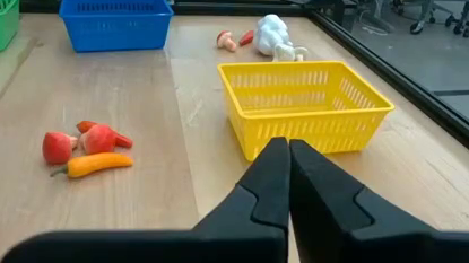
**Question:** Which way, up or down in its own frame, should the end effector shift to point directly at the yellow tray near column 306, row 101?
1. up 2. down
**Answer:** 2

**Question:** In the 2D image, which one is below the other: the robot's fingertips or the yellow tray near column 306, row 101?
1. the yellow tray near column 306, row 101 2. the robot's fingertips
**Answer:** 2

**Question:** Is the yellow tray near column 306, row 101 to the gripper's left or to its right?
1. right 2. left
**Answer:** 1

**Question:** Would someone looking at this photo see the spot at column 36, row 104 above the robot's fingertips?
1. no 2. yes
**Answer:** 2

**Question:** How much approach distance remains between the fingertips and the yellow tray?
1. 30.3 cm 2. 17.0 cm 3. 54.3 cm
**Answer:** 1

